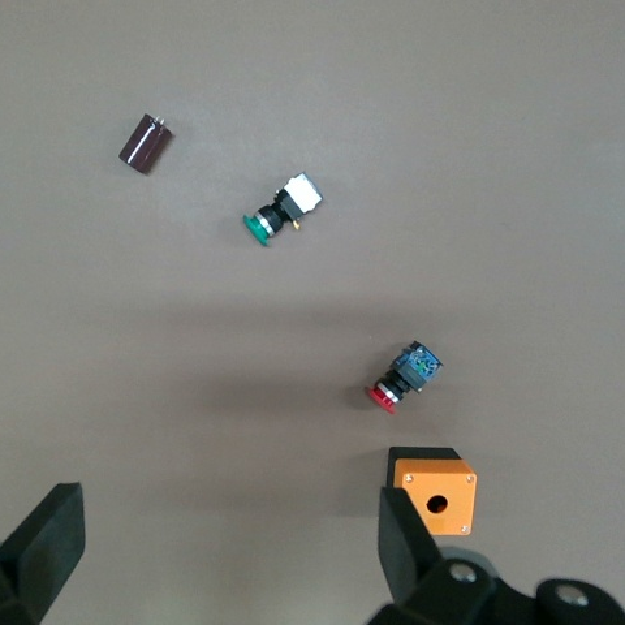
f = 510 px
[request] Listing the green-capped button at x=281, y=212 and the red-capped button at x=401, y=378 by position from left to right, someone accidentally reversed the order. Which ended up last, the green-capped button at x=281, y=212 or the red-capped button at x=401, y=378?
[reply] the green-capped button
[request] Printed on a clear overhead transparency and flipped over, which side of the dark cylinder at x=146, y=141 would the red-capped button at x=401, y=378 show up on, left or right?
[reply] left
[request] Printing this photo line by line beginning at the top, would the green-capped button at x=281, y=212 start printing earlier than the red-capped button at x=401, y=378?
[reply] yes
[request] To set a cup down right next to the dark cylinder at x=146, y=141, which side of the image should it go on, left or right?
[reply] left
